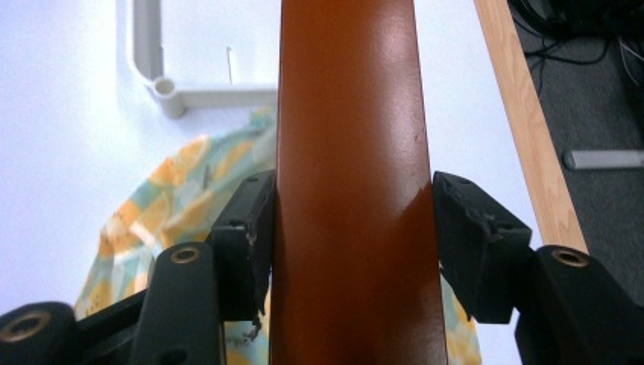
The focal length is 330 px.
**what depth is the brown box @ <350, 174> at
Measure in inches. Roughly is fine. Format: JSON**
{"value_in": 3}

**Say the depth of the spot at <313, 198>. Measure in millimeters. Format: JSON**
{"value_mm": 86}

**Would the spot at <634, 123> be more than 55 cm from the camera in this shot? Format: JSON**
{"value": true}

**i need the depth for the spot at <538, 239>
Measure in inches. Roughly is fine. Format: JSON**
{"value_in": 13}

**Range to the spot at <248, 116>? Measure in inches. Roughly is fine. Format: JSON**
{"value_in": 11}

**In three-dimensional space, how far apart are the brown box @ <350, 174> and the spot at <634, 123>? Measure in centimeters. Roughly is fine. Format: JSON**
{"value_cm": 180}

